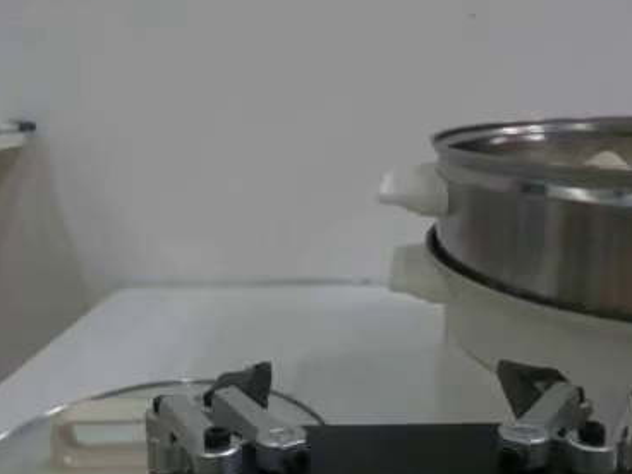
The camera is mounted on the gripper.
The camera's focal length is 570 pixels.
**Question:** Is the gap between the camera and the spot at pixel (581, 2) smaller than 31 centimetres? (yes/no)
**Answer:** no

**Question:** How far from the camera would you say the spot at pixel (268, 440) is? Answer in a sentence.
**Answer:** I'd say 15.6 centimetres.

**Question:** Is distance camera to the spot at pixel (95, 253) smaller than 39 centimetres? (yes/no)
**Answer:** no

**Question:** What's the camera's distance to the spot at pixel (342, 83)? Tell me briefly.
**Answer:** Around 67.2 centimetres.

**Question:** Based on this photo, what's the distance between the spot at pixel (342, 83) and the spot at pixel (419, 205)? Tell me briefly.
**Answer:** Around 35.9 centimetres.

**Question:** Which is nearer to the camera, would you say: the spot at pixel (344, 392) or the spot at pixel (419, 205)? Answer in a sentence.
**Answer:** The nearer one is the spot at pixel (419, 205).

